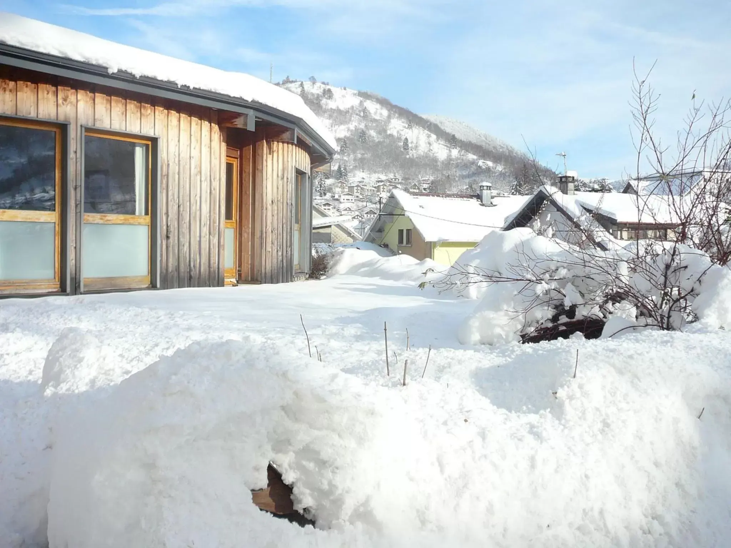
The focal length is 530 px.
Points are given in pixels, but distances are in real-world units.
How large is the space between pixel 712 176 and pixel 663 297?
100cm

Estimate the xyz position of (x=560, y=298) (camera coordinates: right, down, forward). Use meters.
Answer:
(1.55, 0.19, 4.21)

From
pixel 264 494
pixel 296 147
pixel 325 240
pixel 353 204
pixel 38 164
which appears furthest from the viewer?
pixel 353 204

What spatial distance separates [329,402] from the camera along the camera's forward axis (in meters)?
1.95

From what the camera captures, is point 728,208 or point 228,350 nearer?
point 228,350

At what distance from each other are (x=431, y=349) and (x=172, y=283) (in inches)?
175

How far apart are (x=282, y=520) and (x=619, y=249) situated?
12.9 feet

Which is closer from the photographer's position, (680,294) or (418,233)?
(680,294)

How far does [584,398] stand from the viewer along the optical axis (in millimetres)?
2412

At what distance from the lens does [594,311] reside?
4219 mm

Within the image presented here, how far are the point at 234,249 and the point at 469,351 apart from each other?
5924 mm

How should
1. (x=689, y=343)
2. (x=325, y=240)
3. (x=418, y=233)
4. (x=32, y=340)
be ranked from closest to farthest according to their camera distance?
(x=689, y=343) → (x=32, y=340) → (x=418, y=233) → (x=325, y=240)

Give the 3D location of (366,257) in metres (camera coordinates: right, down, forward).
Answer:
(0.03, -0.45, 14.55)

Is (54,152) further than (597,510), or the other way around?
(54,152)

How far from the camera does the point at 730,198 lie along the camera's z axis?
3959mm

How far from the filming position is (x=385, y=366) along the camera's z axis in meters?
3.00

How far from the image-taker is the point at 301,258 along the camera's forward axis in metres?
10.6

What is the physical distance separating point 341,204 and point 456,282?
6570cm

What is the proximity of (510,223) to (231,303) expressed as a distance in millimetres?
22734

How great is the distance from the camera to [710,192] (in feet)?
12.8

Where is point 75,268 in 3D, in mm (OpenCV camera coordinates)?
(-3316, -63, 6066)

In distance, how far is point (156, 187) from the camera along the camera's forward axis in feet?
22.0

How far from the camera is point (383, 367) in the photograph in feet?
9.78
